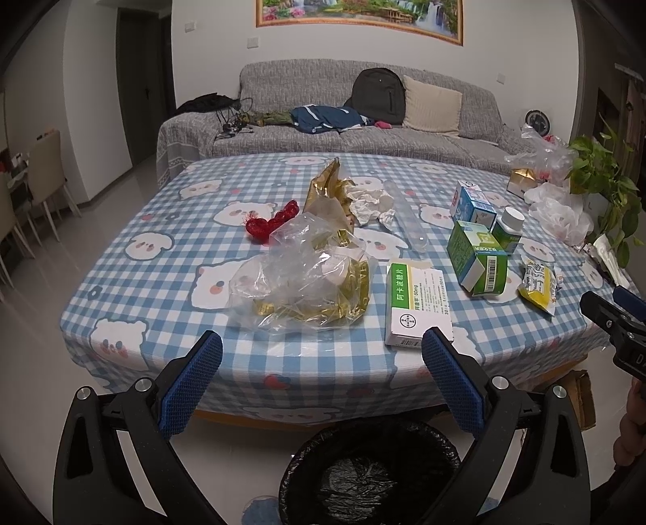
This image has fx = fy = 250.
Q1. I need the actual distance from the spot at (383, 338) to the spot at (198, 68), not the on-screen one. Tell me briefly.
A1. Around 84.6 inches, point to point.

Q2. Can you measure the spot at (372, 65) to the spot at (252, 72)? Tell me briefly.
A2. 32.0 inches or so.

Q3. How far does the camera sit from the spot at (383, 338)? Tell me briefly.
A3. I'd say 8.7 inches.

Q4. What's the depth of the spot at (330, 410) in this frame? Tell me briefly.
A4. I'd say 10.1 inches.

Q5. Judging by depth only, is the spot at (198, 68) nearer to the viewer than the spot at (260, 410)? Answer yes or no.
A5. No

Q6. How far does the spot at (260, 410) sit from the spot at (330, 410)? Tell me briefly.
A6. About 3.4 inches, straight-line.

